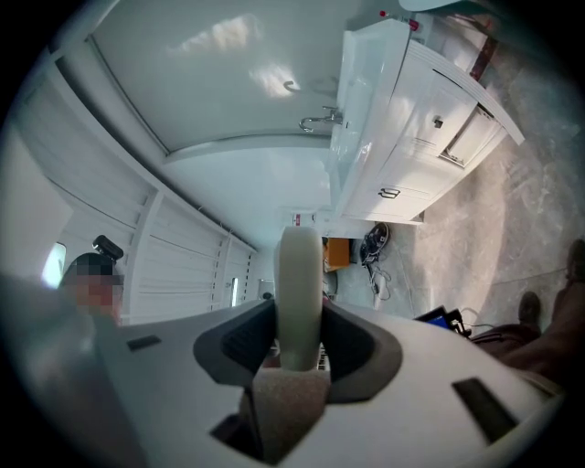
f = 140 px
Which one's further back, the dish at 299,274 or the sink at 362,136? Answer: The sink lies farther out.
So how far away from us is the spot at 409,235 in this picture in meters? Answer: Approximately 1.06 metres.
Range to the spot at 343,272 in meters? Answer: Roughly 2.99 metres.
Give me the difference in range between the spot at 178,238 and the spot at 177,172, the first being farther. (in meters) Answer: Roughly 0.52 metres farther from the camera.
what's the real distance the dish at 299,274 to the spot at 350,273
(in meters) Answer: It's about 2.78 metres.
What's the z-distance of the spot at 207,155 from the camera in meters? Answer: Around 1.06 metres.
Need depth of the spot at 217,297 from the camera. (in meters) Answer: 2.69 metres from the camera.
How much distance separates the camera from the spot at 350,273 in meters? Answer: Maybe 2.53 metres.
